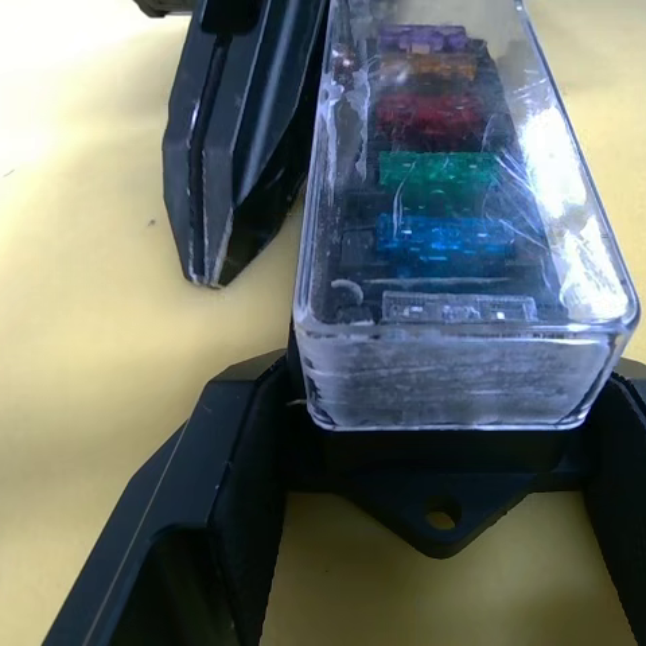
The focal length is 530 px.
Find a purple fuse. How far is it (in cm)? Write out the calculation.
Pixel: (419, 39)
Edge pixels: (378, 39), (467, 39)
Size in pixels = 467 - 378 = 89 px
Physical size ~ 1.8 cm
Depth = focal length * physical size / size in pixels = 530 * 1.8 / 89 = 10.7 cm
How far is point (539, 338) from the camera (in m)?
0.063
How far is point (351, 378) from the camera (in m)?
0.067
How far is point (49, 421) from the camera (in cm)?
10.1
